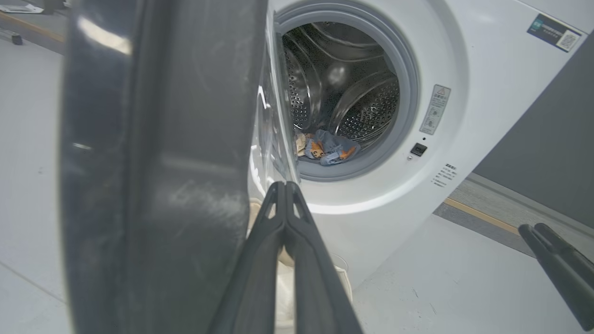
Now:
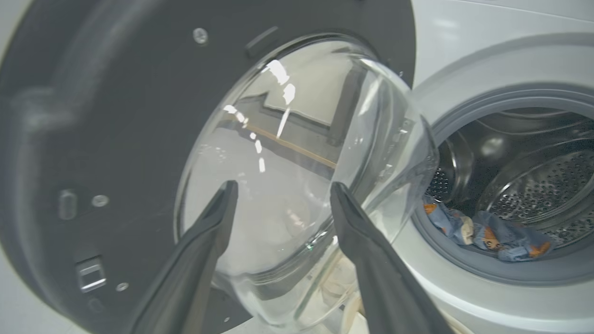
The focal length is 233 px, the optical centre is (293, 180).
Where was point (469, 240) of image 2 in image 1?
[301, 152]
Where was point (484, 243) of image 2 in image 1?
[312, 153]
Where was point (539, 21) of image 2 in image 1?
out of view
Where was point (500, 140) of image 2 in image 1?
[342, 69]
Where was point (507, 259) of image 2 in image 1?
[325, 163]
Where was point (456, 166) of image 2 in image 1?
[310, 96]
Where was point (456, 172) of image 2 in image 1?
[310, 101]
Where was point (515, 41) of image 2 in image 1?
out of view
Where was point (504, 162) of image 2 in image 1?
[344, 88]
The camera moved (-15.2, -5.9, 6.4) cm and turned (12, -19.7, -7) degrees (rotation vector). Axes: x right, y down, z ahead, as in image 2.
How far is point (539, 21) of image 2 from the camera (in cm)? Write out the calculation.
Match in image 1: out of view, so can't triangulate
Depth by eye ≈ 27.8 cm
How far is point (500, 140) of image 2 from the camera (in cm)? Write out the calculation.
Match in image 1: (342, 69)
Lens distortion: too large to triangulate
Depth by eye ≈ 65.2 cm
